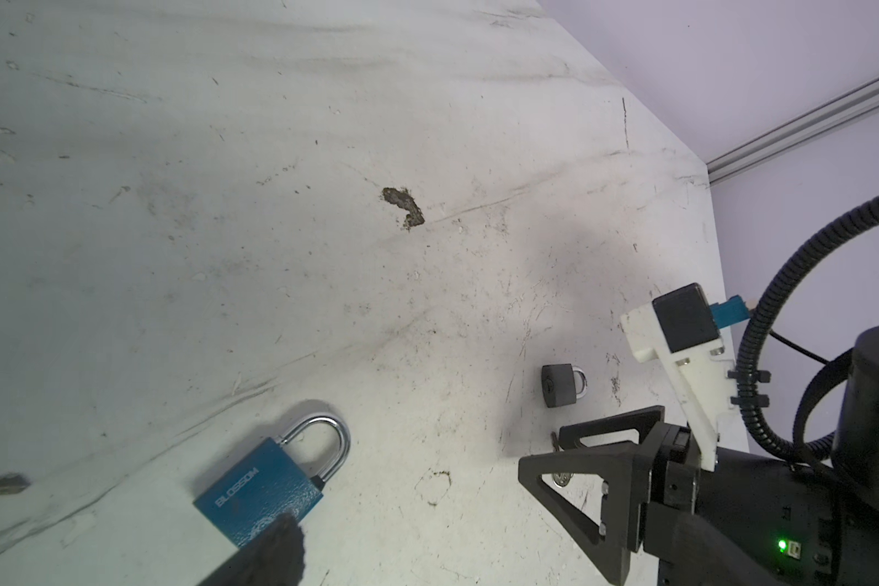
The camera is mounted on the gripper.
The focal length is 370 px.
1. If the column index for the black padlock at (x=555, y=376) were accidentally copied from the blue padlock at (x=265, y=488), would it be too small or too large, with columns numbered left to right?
too small
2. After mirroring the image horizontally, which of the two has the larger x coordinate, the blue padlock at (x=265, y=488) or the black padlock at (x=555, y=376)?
the blue padlock
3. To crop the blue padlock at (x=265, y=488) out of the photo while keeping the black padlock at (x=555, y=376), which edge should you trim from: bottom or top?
bottom
